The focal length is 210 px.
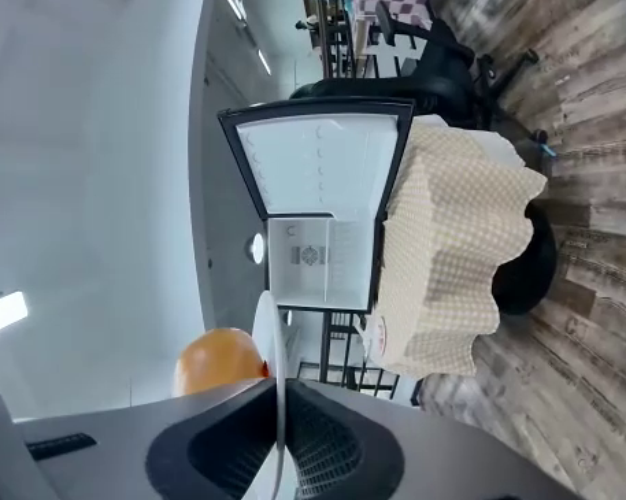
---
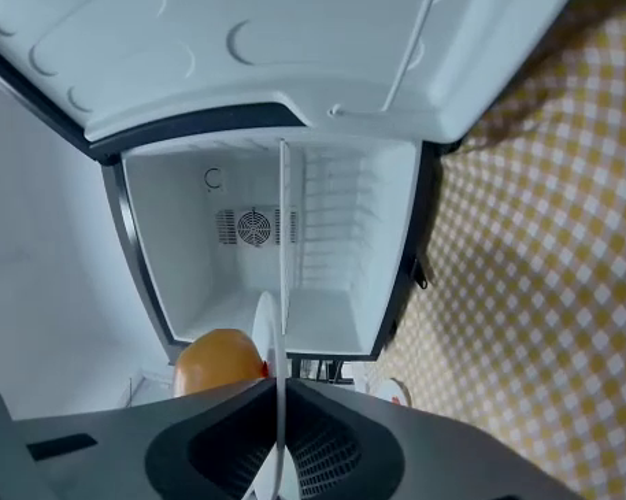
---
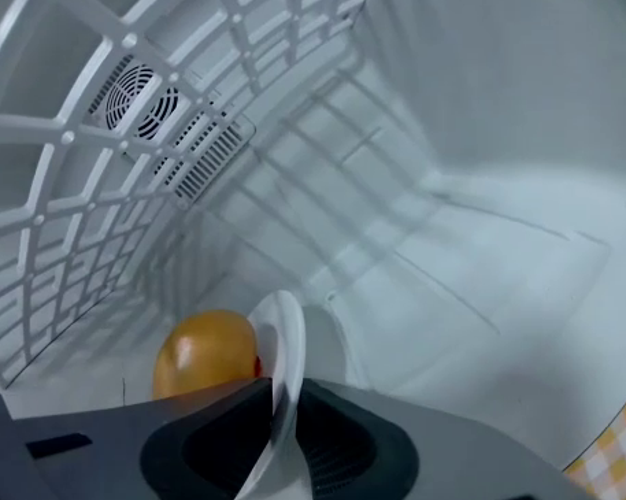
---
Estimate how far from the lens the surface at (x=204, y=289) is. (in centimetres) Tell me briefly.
Close to 20.8 cm.
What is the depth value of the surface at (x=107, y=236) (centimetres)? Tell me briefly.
Looks like 9.7 cm.
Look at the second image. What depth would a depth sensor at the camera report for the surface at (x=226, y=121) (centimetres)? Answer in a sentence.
The depth is 19.5 cm.
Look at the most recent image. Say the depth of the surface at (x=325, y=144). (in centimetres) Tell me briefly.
About 18.7 cm from the camera.
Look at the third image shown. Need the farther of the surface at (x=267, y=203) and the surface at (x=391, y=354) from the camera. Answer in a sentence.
The surface at (x=267, y=203) is more distant.
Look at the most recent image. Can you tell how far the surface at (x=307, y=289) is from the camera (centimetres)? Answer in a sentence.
The camera is 21.7 cm from the surface at (x=307, y=289).
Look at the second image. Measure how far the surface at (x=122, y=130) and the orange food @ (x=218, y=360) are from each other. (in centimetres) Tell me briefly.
Around 26.8 cm.
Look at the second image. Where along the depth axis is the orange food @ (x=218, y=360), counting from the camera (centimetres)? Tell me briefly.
About 10.5 cm.
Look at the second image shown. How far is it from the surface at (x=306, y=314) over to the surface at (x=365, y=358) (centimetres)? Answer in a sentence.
It's about 16.7 cm.
